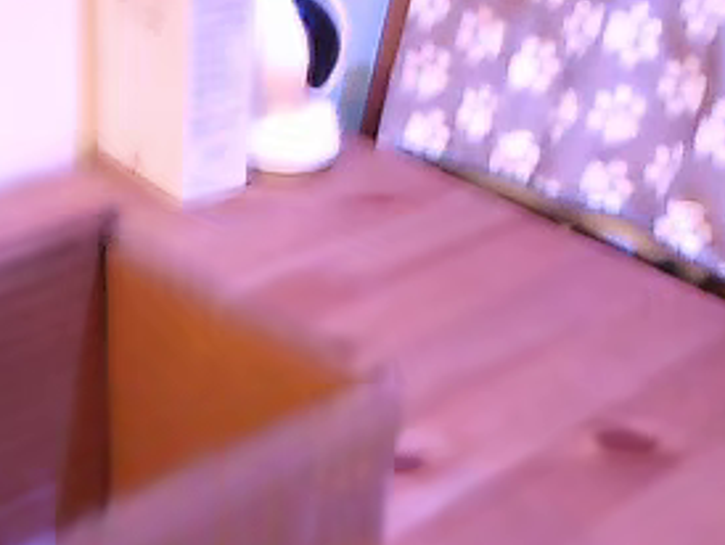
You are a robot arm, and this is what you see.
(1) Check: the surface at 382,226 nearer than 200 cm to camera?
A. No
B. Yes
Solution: B.
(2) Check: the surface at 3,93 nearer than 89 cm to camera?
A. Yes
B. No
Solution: A.
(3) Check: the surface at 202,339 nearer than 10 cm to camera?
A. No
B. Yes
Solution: A.
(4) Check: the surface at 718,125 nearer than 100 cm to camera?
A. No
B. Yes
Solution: B.
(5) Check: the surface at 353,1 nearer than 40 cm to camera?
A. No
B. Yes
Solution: A.
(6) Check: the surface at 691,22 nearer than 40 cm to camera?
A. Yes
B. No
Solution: B.
